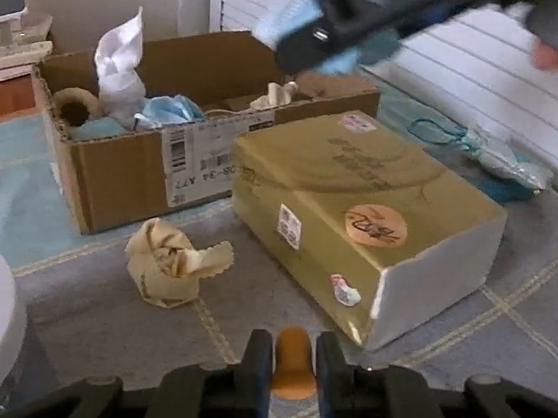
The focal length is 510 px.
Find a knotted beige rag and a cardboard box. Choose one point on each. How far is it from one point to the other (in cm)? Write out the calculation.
Knotted beige rag: pixel (164, 266), depth ≈ 25.0 cm
Cardboard box: pixel (387, 238), depth ≈ 23.1 cm
Difference in the image plane ≈ 10.8 cm
Depth difference = 25.0 - 23.1 = 1.9 cm
Distance = √(difference in the image plane² + depth difference²) = √(10.8² + 1.9²) = 11.0 cm
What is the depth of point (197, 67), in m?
0.41
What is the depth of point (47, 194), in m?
0.33
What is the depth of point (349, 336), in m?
0.25
